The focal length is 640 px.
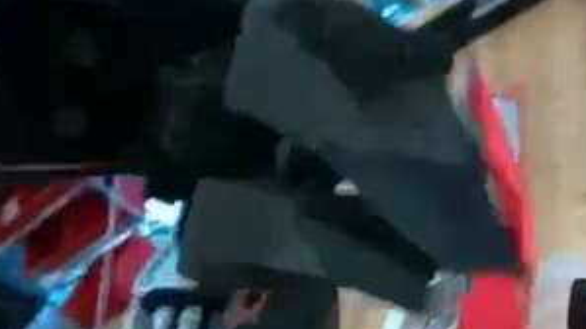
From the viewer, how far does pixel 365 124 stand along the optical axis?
0.15 m

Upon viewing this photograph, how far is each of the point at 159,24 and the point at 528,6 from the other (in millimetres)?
563

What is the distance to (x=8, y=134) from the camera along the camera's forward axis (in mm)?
161

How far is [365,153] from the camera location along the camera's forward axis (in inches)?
5.70

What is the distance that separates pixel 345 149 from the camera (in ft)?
0.48

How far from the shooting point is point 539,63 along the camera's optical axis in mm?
550

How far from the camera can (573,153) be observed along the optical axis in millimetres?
427

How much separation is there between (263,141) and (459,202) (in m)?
0.07

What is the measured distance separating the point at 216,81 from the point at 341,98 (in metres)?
0.04

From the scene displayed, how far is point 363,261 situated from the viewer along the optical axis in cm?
15.0

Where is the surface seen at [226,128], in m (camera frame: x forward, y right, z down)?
(0.181, -0.017, -0.010)

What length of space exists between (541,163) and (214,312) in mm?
325

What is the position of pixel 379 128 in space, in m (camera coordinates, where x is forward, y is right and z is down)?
(0.145, 0.020, -0.008)

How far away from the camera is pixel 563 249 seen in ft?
1.22

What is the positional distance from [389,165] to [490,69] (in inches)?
20.12

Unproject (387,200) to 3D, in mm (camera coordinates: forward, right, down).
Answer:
(141, 21, 8)

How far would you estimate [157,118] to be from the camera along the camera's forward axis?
17.8cm
